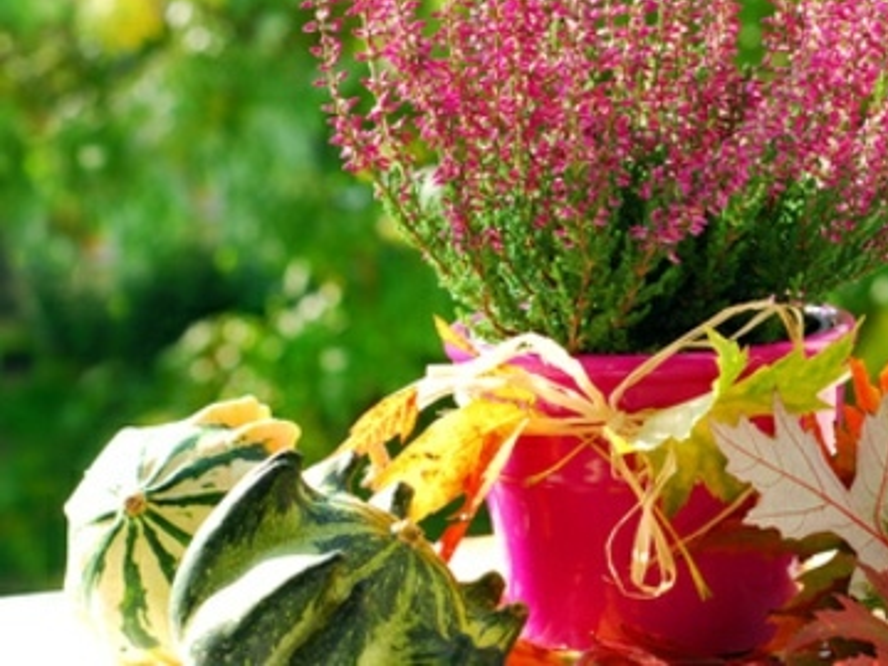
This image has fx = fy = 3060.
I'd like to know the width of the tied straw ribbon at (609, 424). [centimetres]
10.4
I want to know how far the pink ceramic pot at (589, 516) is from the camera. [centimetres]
100.4
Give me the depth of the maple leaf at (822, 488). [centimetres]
94.9
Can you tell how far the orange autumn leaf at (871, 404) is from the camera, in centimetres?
102.8
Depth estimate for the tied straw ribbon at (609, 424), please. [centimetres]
97.2
